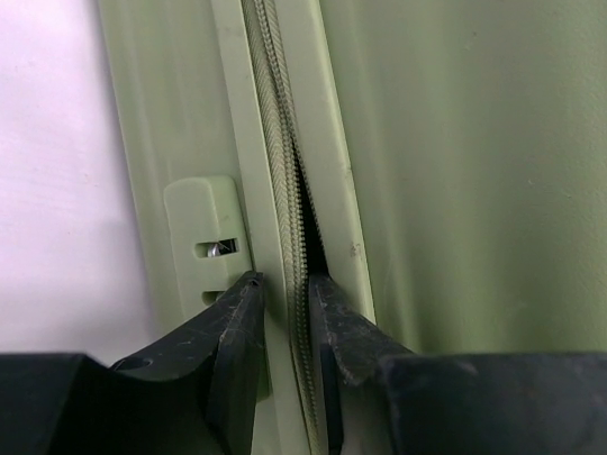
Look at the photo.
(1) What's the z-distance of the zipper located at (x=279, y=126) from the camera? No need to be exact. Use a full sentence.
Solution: The zipper located at (x=279, y=126) is at a depth of 0.15 m.
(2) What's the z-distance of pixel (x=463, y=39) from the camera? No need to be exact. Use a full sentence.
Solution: Pixel (x=463, y=39) is at a depth of 0.13 m.
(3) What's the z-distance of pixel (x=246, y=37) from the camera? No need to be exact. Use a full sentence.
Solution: Pixel (x=246, y=37) is at a depth of 0.14 m.
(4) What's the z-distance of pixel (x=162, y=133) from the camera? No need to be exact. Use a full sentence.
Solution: Pixel (x=162, y=133) is at a depth of 0.17 m.
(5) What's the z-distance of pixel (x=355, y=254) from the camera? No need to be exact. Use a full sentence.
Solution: Pixel (x=355, y=254) is at a depth of 0.14 m.
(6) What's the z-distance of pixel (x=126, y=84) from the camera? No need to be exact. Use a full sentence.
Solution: Pixel (x=126, y=84) is at a depth of 0.18 m.
